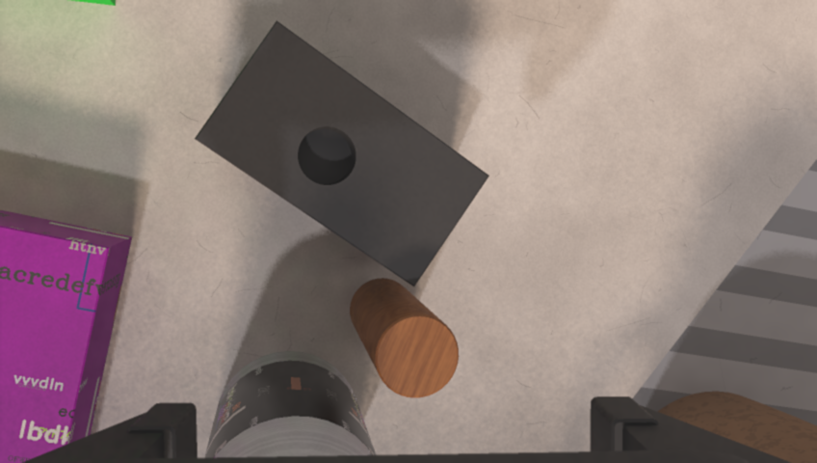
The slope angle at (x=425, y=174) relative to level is 0°.
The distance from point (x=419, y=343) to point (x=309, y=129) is 73 millimeters.
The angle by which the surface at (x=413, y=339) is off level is 0°.
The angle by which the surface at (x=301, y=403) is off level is 90°.
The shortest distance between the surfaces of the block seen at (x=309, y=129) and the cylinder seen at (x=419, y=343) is 6 millimeters.
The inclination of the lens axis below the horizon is 79°.
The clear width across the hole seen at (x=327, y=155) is 18 millimeters.
